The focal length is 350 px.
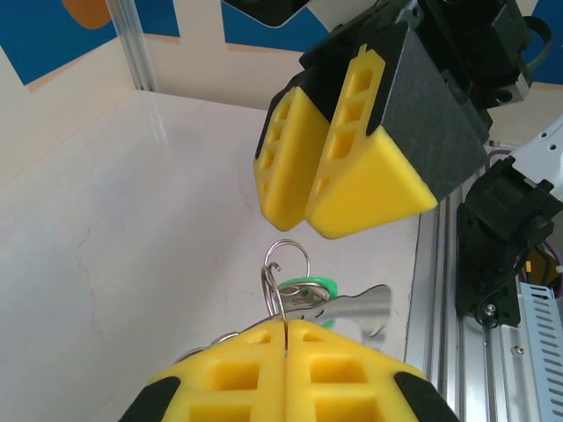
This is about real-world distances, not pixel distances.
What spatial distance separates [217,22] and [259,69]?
12.6 centimetres

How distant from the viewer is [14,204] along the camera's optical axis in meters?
0.58

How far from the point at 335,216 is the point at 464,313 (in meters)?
0.39

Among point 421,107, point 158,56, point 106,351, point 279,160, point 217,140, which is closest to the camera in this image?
point 421,107

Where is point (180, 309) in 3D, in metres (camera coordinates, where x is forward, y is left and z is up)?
(0.436, 0.128, -0.125)

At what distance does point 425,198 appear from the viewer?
0.11m

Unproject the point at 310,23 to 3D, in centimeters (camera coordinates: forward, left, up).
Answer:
(65.1, -5.3, 35.5)

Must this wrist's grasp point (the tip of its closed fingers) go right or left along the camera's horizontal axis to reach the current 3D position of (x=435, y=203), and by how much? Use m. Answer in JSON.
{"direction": "right", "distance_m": 0.049}

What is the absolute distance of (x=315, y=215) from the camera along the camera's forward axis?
11.7cm

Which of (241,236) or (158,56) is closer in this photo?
(241,236)

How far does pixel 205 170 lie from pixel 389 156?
0.56m

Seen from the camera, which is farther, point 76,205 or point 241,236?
point 76,205

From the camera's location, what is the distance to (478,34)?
11.7 cm

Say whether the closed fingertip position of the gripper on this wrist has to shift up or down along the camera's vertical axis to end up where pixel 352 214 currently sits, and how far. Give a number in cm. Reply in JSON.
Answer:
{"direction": "up", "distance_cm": 3.4}

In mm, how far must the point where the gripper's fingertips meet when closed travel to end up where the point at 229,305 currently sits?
363

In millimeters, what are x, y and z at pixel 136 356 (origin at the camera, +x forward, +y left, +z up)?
(395, 167, -168)

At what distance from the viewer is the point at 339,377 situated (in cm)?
7.3

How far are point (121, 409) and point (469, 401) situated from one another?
0.36 metres

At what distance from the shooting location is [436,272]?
47.1 cm

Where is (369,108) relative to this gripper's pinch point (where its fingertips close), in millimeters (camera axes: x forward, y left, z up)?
(14, -26, 67)

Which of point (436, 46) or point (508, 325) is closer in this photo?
point (436, 46)

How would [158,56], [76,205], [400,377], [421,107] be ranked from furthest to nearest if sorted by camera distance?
1. [158,56]
2. [76,205]
3. [421,107]
4. [400,377]

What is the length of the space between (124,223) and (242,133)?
0.990 feet

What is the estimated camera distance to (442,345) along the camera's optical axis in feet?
1.32

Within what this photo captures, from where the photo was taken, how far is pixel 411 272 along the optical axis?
47.0cm

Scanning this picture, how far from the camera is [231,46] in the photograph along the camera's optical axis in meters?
0.74

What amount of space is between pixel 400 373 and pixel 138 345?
1.347ft
